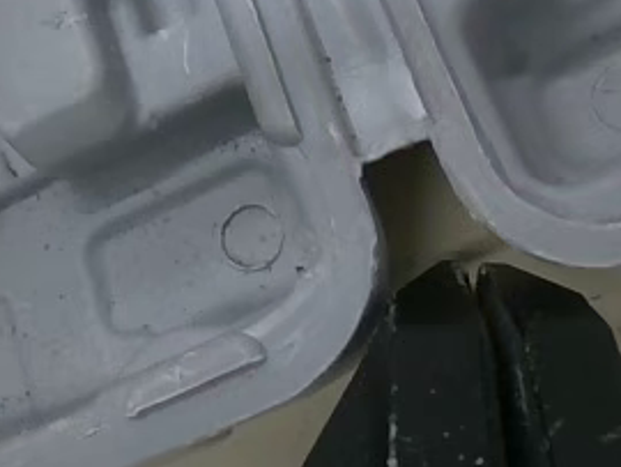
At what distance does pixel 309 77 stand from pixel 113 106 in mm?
28

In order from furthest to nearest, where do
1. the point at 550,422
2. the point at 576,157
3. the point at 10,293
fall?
the point at 10,293 > the point at 576,157 > the point at 550,422

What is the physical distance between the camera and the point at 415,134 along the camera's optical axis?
86 mm

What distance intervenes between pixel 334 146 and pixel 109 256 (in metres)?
0.036

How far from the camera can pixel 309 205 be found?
0.086 meters

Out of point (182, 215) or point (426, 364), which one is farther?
point (182, 215)

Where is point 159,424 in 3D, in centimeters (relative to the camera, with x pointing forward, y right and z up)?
(8.6, -1.4, -1.8)

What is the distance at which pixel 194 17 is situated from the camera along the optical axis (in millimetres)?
101

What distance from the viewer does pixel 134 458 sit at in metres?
0.087

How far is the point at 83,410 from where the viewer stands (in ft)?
0.297

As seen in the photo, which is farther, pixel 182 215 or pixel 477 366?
pixel 182 215

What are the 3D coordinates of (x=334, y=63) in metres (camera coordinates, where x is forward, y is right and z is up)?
(0.088, 0.002, 0.016)

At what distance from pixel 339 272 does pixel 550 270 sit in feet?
0.089

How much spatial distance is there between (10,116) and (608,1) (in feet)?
0.224

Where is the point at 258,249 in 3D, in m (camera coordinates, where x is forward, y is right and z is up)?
(0.103, -0.006, -0.002)

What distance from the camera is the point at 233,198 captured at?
0.336 ft

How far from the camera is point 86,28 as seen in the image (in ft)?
0.343

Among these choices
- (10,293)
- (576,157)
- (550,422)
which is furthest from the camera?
(10,293)

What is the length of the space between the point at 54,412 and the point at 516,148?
0.202ft

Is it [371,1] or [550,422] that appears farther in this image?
[371,1]

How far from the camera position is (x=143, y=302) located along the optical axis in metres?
0.106

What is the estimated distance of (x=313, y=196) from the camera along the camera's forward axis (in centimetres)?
8.6
